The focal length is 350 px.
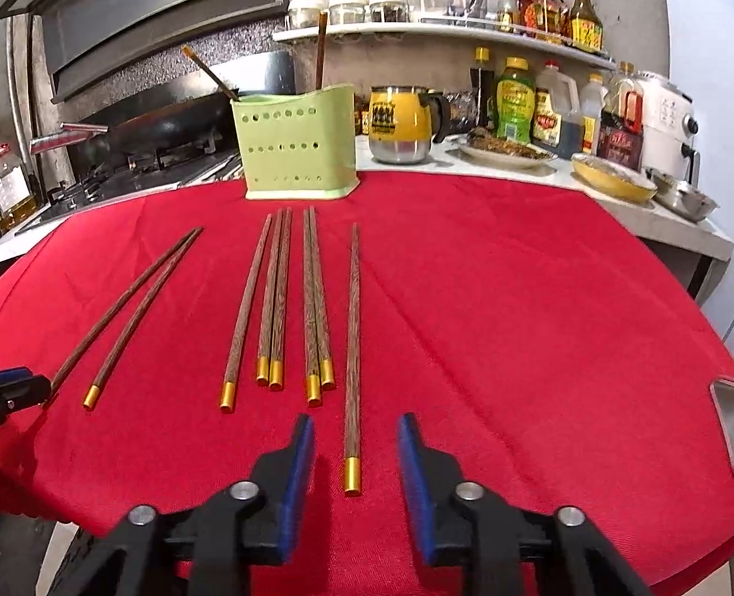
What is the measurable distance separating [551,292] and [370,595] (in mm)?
229

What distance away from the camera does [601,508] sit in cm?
10.5

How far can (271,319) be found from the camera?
21.0 centimetres

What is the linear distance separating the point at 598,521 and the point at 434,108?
1.865ft

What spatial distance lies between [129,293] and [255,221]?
0.502ft

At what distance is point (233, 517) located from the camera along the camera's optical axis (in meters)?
0.061

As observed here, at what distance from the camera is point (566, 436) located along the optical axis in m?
0.138

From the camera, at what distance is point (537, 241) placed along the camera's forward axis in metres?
0.301

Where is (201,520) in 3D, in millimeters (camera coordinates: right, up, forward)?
(-37, -48, 58)

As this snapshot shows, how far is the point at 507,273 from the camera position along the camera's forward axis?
0.836ft

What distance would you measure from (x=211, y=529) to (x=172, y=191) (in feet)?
1.936

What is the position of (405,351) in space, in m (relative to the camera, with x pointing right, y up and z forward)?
(0.022, -0.029, 0.190)

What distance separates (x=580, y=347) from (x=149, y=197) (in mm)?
638

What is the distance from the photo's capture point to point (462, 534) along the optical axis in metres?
0.060

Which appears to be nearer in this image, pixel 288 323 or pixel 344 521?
pixel 344 521

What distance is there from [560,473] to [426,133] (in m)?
0.512

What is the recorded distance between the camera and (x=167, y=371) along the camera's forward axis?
179 mm

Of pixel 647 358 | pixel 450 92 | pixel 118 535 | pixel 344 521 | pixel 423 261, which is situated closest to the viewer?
pixel 118 535

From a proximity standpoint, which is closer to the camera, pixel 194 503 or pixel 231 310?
pixel 194 503

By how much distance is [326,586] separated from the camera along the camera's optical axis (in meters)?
0.091

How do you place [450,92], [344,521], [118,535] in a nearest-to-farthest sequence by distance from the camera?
[118,535]
[344,521]
[450,92]

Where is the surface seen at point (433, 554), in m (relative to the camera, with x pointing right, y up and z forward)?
(0.015, -0.053, 0.057)

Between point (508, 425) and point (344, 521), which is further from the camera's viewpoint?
point (508, 425)
